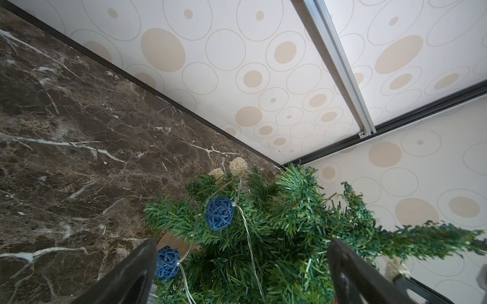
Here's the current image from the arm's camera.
How far must the fingertips go to be at the blue ball located at (219, 214), in centimetres? Digits only.
6.8
